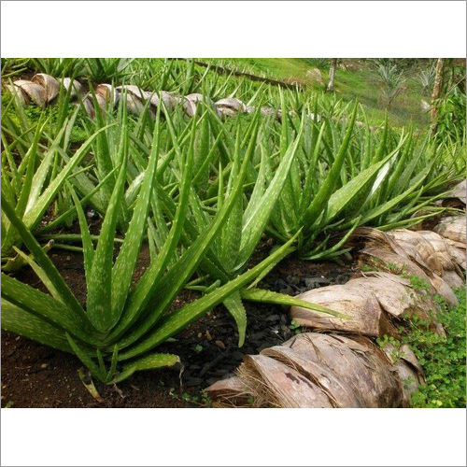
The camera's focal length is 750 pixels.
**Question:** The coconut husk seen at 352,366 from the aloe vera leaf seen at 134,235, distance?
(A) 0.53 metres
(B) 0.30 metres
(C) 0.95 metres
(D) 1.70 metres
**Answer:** A

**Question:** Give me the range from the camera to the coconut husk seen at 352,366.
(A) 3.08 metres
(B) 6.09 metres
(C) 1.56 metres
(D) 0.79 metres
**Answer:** C

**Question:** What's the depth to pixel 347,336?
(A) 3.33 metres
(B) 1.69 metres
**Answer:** B

